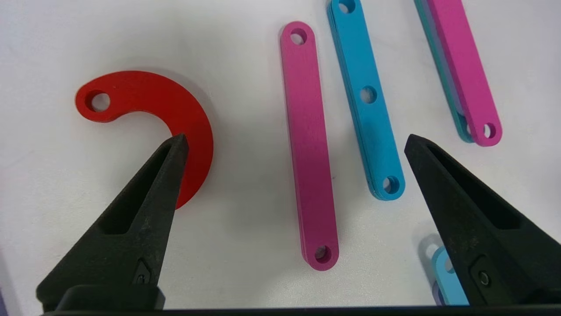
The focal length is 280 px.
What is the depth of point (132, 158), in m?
0.135
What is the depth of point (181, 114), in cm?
13.6
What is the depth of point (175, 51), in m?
0.144
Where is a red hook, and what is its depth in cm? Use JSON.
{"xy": [175, 105], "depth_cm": 13.5}
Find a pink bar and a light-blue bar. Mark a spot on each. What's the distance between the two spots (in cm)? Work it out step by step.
Pink bar: pixel (309, 144), depth ≈ 14.9 cm
Light-blue bar: pixel (366, 101), depth ≈ 16.4 cm
Offset across the image ≈ 4.3 cm
Depth offset = 16.4 - 14.9 = 1.5 cm
Distance = √(offset across the image² + depth offset²) = √(4.3² + 1.5²) = 4.6 cm
